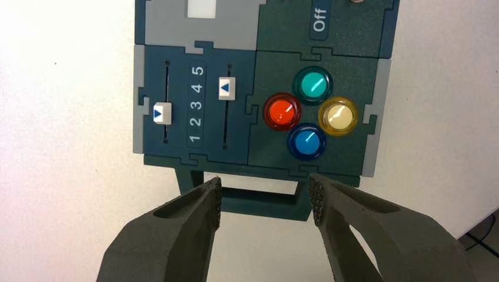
Edge to edge, the red button @ (281, 111) spans 1.2 in.
The green button @ (313, 84) has a depth from the camera of 7.9 in.
The photo places the blue button @ (306, 141) at a depth of 8.2 in.
The red button @ (281, 111) has a depth from the camera of 8.2 in.
